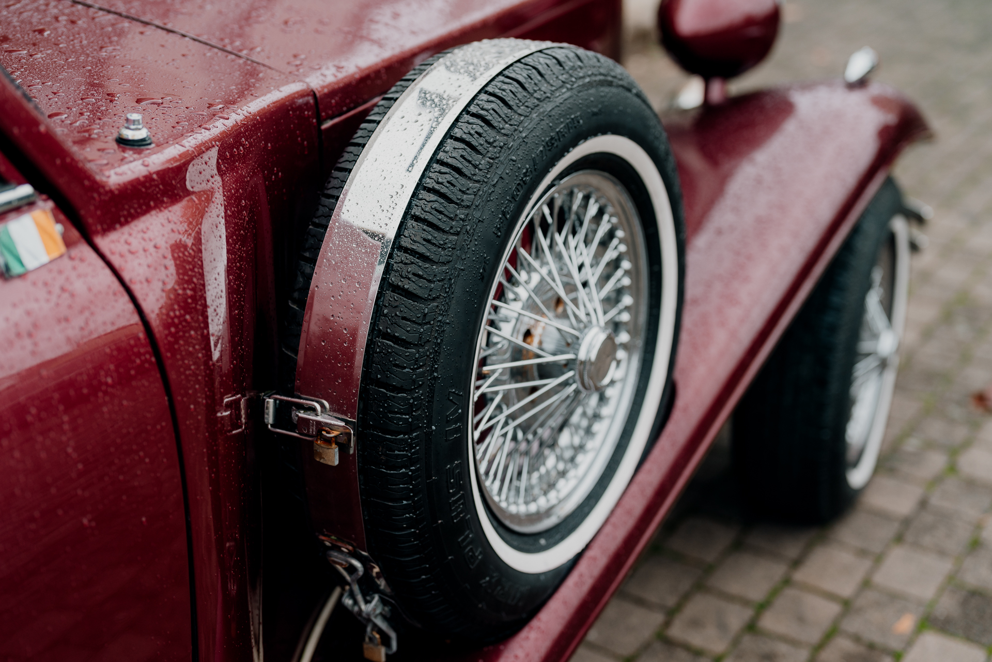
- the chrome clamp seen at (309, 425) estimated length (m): 0.1
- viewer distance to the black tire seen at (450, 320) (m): 1.4
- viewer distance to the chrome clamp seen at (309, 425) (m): 1.4
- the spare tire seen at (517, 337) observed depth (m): 1.6
